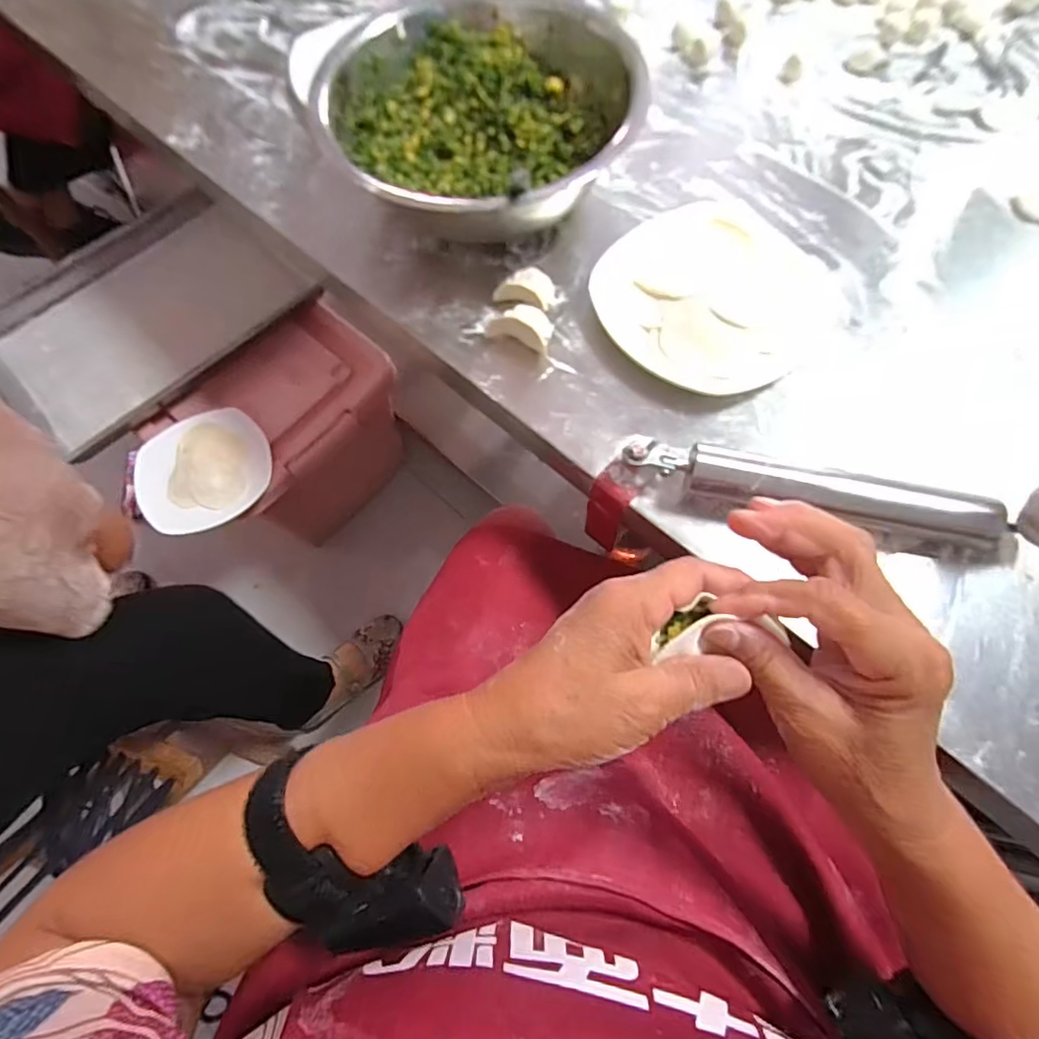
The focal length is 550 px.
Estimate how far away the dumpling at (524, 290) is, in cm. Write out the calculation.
Edges: (493, 290), (557, 302)
Real span ≈ 5.5 cm
Span in the image = √((557 − 493)² + (302 − 290)²) = 65 px
Distance = focal length × real span / span in the image = 550 × 5.5 / 65 = 46.5 cm
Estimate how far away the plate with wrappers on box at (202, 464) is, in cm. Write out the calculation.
Edges: (133, 472), (272, 472)
Real span ≈ 19.1 cm
Span in the image = 272 − 133 = 139 px
Distance = focal length × real span / span in the image = 550 × 19.1 / 139 = 75.6 cm
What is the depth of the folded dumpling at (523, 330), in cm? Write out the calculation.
Edges: (487, 318), (551, 339)
Real span ≈ 5.6 cm
Span in the image = √((551 − 487)² + (339 − 318)²) = 67 px
Distance = focal length × real span / span in the image = 550 × 5.6 / 67 = 46.0 cm
